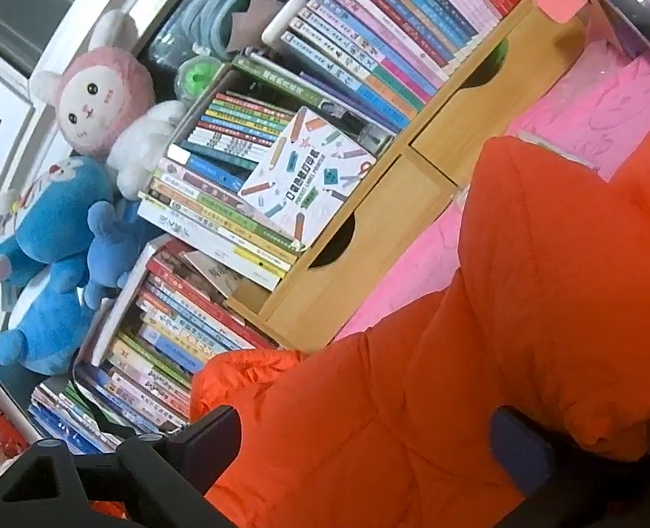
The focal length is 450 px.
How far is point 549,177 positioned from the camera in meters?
0.122

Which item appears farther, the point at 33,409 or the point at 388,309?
the point at 33,409

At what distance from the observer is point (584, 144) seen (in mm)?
268

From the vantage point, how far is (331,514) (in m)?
0.187

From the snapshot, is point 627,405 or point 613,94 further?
point 613,94

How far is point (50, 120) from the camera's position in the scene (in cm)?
64.6

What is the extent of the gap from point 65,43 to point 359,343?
0.683 metres

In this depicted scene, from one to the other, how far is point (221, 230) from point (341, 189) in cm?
17.4

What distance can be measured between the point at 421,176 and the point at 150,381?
42.6 cm

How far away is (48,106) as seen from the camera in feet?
2.050

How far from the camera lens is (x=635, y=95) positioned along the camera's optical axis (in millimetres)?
244

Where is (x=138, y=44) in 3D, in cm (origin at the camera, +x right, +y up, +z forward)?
(-29.1, 34.0, 61.6)

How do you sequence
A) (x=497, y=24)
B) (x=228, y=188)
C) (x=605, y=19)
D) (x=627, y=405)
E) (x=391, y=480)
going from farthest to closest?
(x=228, y=188) > (x=497, y=24) > (x=605, y=19) > (x=391, y=480) > (x=627, y=405)

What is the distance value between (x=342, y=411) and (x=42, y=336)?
0.512 meters

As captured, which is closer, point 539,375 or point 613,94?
point 539,375

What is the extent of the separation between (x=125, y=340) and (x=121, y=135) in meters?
0.274

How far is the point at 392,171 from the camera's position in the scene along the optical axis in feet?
1.471

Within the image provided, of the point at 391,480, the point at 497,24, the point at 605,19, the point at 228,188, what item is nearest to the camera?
the point at 391,480

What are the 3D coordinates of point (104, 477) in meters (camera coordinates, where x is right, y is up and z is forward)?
(-0.046, -0.042, 0.080)

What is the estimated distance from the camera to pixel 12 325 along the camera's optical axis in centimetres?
55.0

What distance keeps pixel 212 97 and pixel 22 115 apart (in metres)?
0.379

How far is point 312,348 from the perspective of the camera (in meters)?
0.499

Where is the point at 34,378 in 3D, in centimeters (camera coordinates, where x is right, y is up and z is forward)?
(-45.0, -16.2, 59.5)
